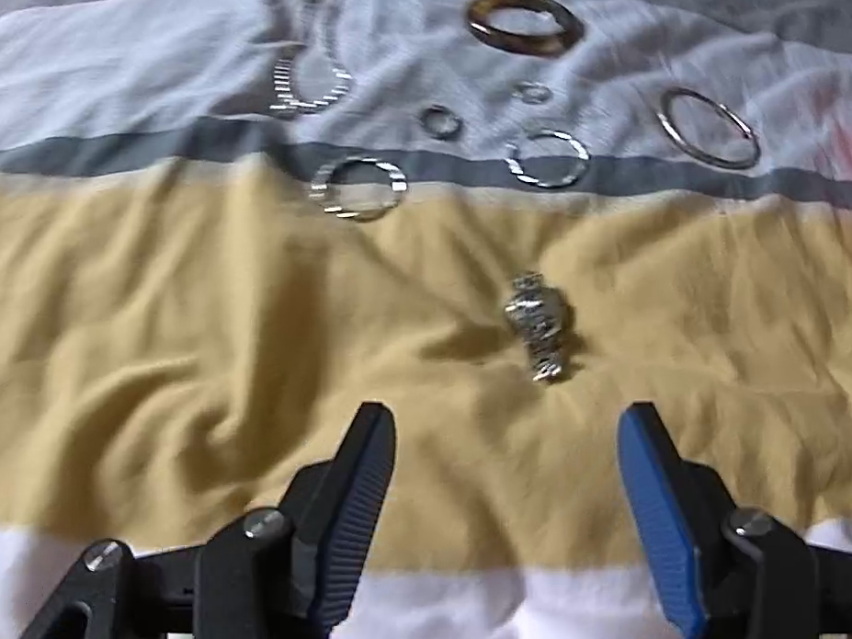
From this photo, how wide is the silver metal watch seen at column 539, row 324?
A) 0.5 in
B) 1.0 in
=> B) 1.0 in
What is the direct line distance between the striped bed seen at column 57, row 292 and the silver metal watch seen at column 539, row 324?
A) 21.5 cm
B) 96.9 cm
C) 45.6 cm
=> A) 21.5 cm
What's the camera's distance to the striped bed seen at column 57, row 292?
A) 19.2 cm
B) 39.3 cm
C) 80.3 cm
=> A) 19.2 cm
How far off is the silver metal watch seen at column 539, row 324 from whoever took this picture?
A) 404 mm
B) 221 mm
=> B) 221 mm
